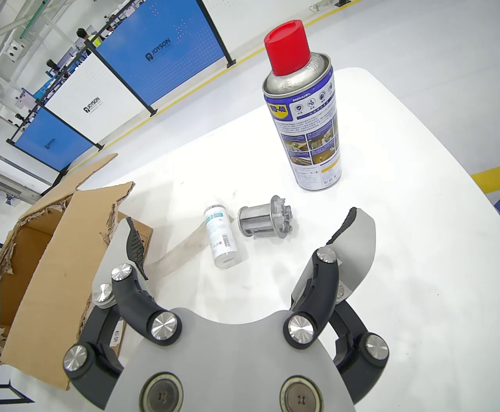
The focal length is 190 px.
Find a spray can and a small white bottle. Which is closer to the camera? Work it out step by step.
Spray can: at (308, 128), depth ~ 18.2 cm
Small white bottle: at (220, 235), depth ~ 27.6 cm
Depths: 18.2 < 27.6
Answer: spray can
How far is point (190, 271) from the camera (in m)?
0.320
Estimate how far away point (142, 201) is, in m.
0.498
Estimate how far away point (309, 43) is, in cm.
176.9
